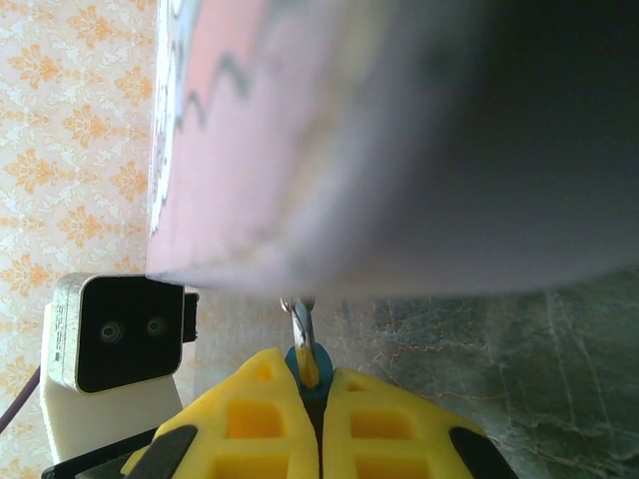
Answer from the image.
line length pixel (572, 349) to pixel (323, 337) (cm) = 11.4
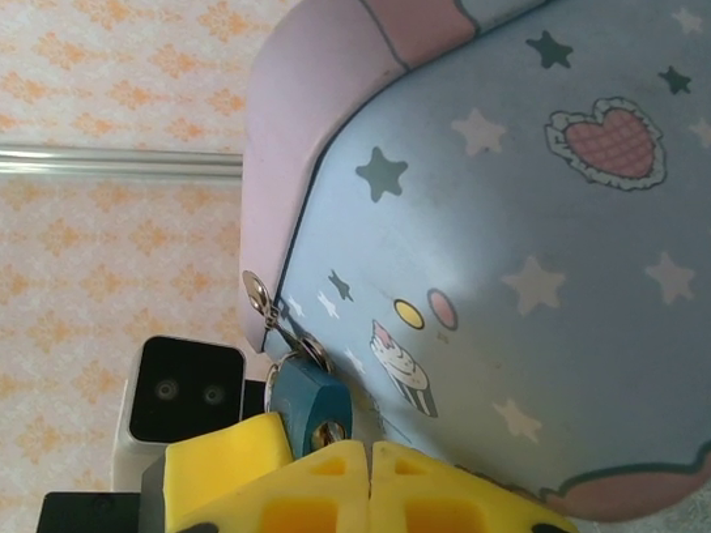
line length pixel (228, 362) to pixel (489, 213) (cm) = 16.6
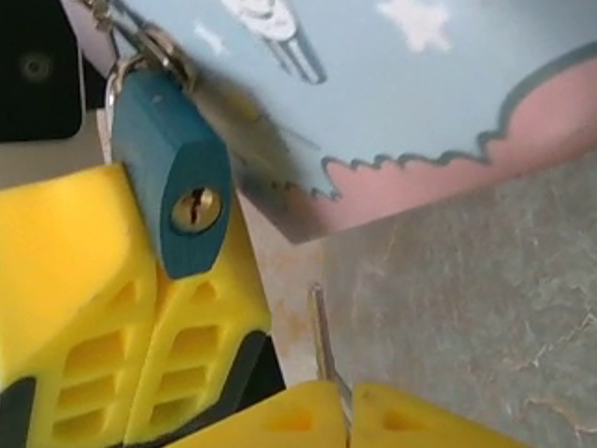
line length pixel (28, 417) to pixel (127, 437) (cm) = 2.7
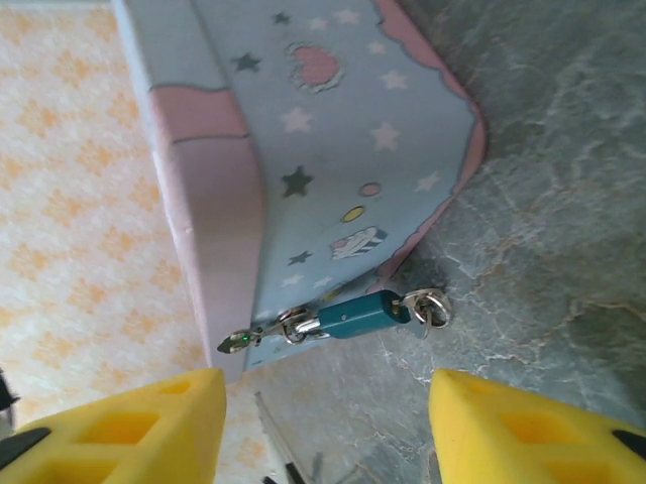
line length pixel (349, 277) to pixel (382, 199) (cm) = 4.5
